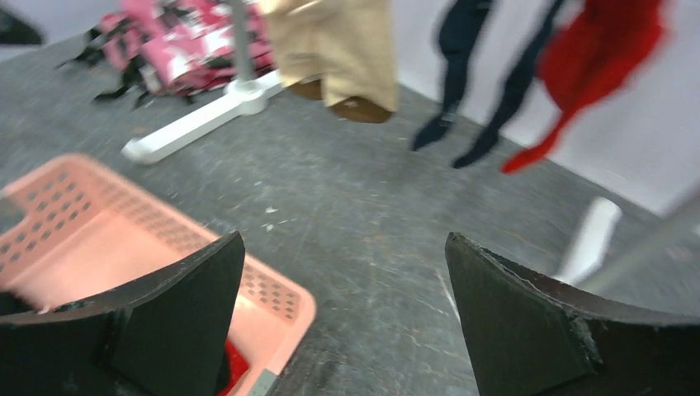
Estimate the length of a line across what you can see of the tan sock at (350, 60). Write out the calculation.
Physical size: about 6.4 cm
Endpoints: (322, 63), (394, 57)
Size in the image = sqrt((394 - 322)^2 + (63 - 57)^2) = 72 px
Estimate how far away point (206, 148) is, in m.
0.484
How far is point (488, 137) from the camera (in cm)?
31.1
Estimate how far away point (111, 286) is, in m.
0.352
